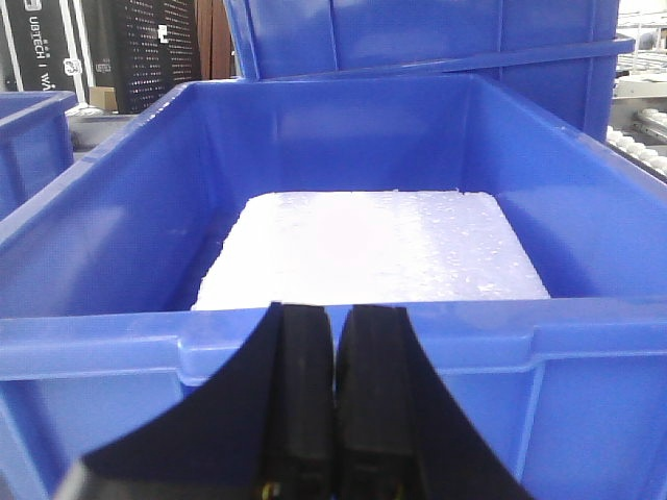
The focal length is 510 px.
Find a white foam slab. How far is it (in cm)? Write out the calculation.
Position in the image: (375, 245)
Edges: (220, 252), (519, 242)
Size in the image = sqrt((519 - 220)**2 + (252 - 242)**2) = 299 px
Actual size ~ 24.3 cm
Depth = focal length * actual size / size in the image = 510 * 24.3 / 299 = 41.4 cm
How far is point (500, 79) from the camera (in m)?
0.60
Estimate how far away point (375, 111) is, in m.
0.61
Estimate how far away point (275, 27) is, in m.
0.59
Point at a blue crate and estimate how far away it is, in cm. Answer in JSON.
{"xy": [334, 136], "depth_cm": 62.0}
